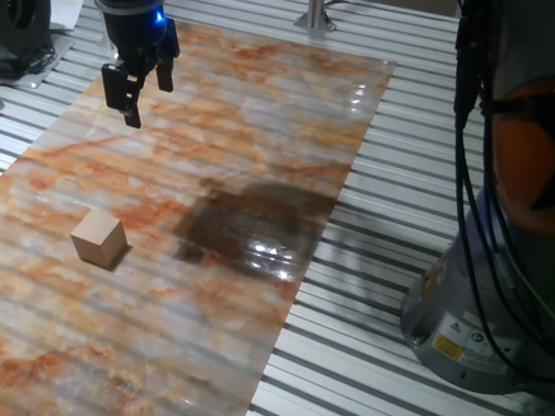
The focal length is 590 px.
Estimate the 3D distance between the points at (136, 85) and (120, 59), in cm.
4.0
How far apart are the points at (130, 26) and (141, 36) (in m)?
0.02
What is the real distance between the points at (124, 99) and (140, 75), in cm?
4.0
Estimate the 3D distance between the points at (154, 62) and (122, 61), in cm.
6.4
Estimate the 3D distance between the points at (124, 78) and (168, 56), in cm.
10.0
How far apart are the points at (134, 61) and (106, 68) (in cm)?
3.8
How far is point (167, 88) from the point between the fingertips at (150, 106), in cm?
4.3
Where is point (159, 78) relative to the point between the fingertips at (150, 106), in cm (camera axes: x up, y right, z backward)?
4.4, 1.1, -1.4
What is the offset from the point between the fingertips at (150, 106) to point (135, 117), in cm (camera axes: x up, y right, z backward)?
-2.5, -1.5, 4.4
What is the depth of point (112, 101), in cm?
75.7
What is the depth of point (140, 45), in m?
0.72
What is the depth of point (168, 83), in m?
0.85
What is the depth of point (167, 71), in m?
0.83
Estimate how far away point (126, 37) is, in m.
0.72
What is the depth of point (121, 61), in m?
0.73
